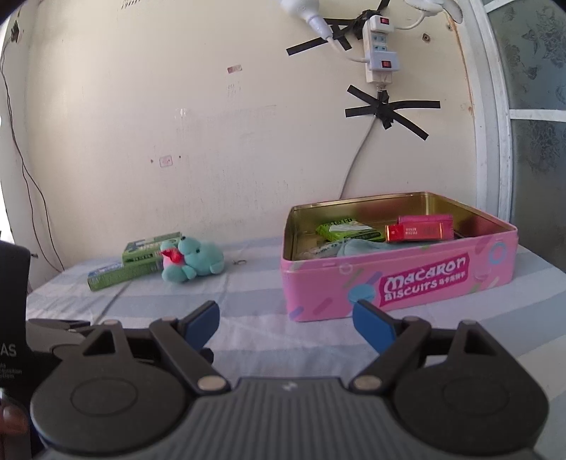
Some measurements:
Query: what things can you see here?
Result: pink box, packages, plush toy, green boxes, power strip, black tape, gripper
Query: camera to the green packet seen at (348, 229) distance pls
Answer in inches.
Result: 18 inches
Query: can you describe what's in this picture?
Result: a black robot gripper is in front of a table with a pink box holding a few packages, a teal plush toy and some green boxes, with a power strip taped up on the wall behind.
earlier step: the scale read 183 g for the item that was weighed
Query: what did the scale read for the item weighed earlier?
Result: 183 g
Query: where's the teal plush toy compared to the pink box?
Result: the teal plush toy is on the table to the left of the pink box.
